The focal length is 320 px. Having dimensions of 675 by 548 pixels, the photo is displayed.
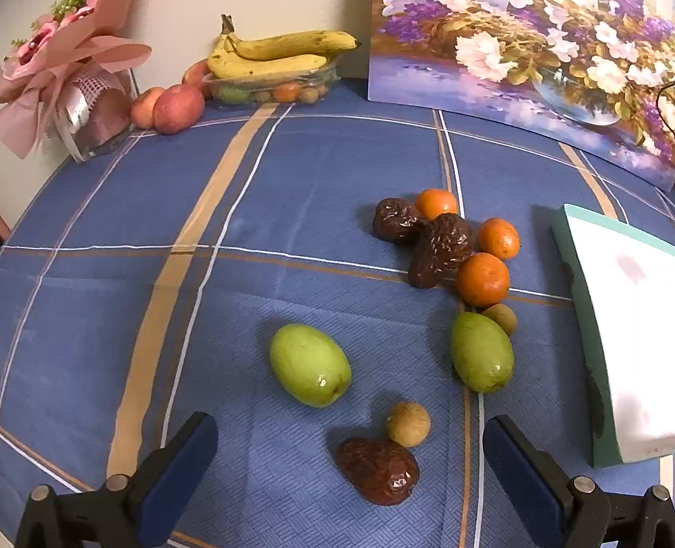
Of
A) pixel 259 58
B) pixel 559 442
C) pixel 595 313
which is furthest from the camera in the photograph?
pixel 259 58

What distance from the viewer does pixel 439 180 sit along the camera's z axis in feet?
0.97

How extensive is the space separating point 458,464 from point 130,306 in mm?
270

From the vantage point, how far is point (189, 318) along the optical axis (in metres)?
0.22

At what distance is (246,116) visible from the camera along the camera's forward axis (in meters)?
0.39

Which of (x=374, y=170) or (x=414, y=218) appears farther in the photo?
(x=374, y=170)

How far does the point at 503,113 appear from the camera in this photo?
37.7 centimetres

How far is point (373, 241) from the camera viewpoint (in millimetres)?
252

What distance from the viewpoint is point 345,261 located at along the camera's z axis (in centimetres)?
24.1

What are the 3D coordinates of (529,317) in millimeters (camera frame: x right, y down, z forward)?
(147, 29, 211)

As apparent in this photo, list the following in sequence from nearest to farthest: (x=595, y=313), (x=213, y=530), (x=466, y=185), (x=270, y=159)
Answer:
(x=213, y=530) < (x=595, y=313) < (x=466, y=185) < (x=270, y=159)

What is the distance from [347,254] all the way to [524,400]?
0.17m

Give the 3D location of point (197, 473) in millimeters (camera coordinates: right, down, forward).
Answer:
(-44, 60, 78)

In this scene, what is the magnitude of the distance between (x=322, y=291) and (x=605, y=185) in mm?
419

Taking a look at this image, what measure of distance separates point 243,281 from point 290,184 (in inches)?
4.43

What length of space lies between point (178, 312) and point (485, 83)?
460 millimetres

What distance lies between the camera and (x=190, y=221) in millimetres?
274

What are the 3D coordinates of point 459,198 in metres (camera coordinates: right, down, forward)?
(0.114, -0.075, 0.282)

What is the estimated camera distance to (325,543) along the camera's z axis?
0.13 metres

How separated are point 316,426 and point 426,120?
376 mm

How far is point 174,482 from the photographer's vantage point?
65mm

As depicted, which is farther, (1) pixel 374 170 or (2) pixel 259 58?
(2) pixel 259 58

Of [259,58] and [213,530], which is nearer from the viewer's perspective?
[213,530]
